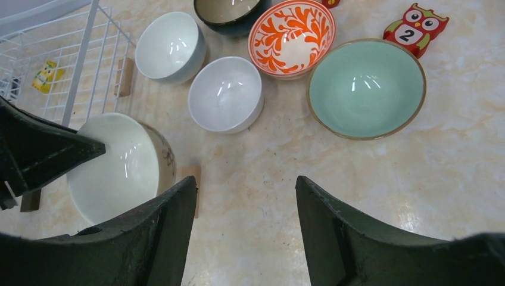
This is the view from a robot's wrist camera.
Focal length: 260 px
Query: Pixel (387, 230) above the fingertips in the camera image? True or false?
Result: false
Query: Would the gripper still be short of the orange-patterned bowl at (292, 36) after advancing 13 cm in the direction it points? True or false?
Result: true
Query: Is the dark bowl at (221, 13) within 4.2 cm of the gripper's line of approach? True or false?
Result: false
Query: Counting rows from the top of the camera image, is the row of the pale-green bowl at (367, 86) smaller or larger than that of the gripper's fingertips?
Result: smaller
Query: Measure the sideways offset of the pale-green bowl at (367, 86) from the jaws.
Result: right by 14.5 cm
